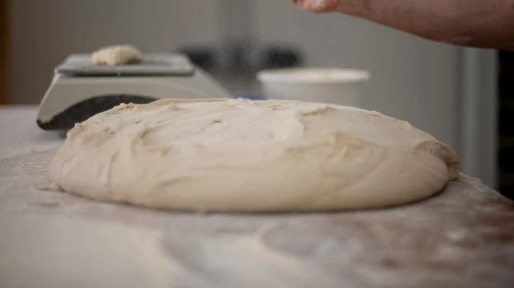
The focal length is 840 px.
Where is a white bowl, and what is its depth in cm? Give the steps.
Pixel: (315, 84)
Edges: (257, 78), (368, 79)
Apparent size = sqrt((368 - 257)^2 + (79 - 78)^2) = 111 px
True size ≈ 22.4 cm
Distance from the camera = focal length * true size / apparent size = 840 * 22.4 / 111 = 169.5 cm
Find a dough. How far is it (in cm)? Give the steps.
Pixel: (251, 157)
Edges: (60, 153), (458, 163)
Apparent size = sqrt((458 - 60)^2 + (163 - 153)^2) = 398 px
True size ≈ 52.4 cm
Distance from the camera = focal length * true size / apparent size = 840 * 52.4 / 398 = 110.6 cm
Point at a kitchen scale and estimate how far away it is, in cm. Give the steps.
Pixel: (120, 87)
Edges: (42, 99), (206, 74)
Apparent size = sqrt((206 - 42)^2 + (99 - 74)^2) = 166 px
True size ≈ 29.5 cm
Distance from the camera = focal length * true size / apparent size = 840 * 29.5 / 166 = 149.3 cm
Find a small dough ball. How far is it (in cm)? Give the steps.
Pixel: (117, 55)
Edges: (92, 57), (141, 53)
Apparent size = sqrt((141 - 92)^2 + (57 - 53)^2) = 49 px
True size ≈ 9.3 cm
Distance from the camera = focal length * true size / apparent size = 840 * 9.3 / 49 = 159.4 cm
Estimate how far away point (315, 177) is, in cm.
107.3
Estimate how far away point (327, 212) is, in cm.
107.3
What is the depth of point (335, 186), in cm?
107.2
